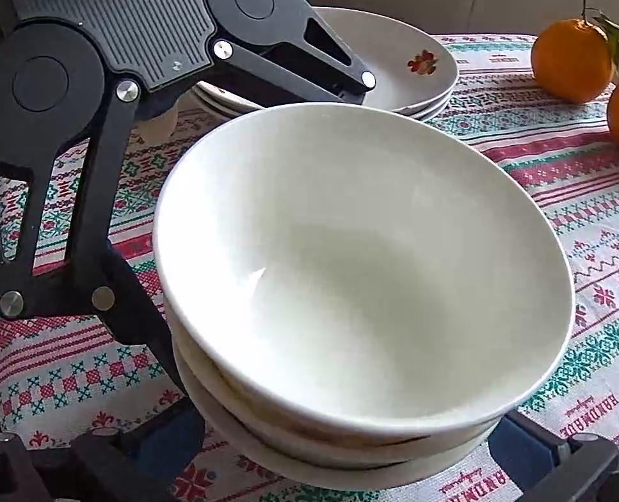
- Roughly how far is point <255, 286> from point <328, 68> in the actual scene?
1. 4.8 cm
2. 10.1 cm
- 2. 10.1 cm
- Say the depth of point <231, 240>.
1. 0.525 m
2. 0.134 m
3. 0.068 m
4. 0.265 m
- 2. 0.134 m
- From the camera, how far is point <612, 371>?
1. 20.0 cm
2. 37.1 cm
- 1. 20.0 cm
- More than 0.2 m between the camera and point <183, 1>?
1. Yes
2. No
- 2. No
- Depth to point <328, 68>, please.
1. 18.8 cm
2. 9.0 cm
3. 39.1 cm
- 1. 18.8 cm
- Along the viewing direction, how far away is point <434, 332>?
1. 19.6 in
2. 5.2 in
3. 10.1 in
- 2. 5.2 in
